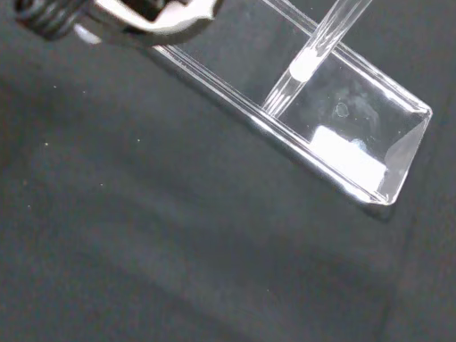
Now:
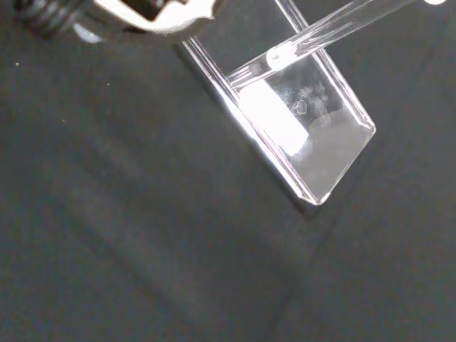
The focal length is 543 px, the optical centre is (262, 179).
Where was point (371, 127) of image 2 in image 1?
[426, 110]
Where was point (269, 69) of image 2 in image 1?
[297, 83]
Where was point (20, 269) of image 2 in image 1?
[91, 340]
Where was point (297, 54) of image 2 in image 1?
[319, 56]
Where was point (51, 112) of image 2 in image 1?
[88, 179]
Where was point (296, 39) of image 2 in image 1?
[312, 42]
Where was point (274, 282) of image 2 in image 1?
[365, 298]
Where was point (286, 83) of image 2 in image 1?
[319, 91]
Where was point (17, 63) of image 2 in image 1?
[46, 143]
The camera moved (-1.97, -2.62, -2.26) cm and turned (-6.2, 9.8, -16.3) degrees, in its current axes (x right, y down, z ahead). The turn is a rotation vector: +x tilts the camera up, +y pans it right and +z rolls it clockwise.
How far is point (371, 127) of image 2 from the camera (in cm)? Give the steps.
Same point in image 1: (426, 110)
Lens distortion: small
With the camera's turn undone = (426, 110) rotated by (6.2, -9.8, 16.3) degrees = (352, 89)
Disparity in y = 89 − 127 = -38 px
Pixels from centre = 89 − 179 = -90 px
Depth = (focal length × move down − pixels from centre × move ahead) / disparity = (543 × (-2.62) − (-90) × (-2.26)) / (-38) = (-1422.66 − 203.4) / (-38) = -1626.06 / (-38) = 42.8 cm
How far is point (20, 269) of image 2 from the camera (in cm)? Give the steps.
Same point in image 1: (91, 340)
Lens distortion: small
With the camera's turn undone = (91, 340) rotated by (6.2, -9.8, 16.3) degrees = (-45, 218)
Disparity in x = -45 − 20 = -65 px
Pixels from centre = -45 − 262 = -307 px
Depth = (focal length × move right − pixels from centre × move ahead) / disparity = (543 × (-1.97) − (-307) × (-2.26)) / (-65) = (-1069.71 − 693.82) / (-65) = -1763.53 / (-65) = 27.1 cm
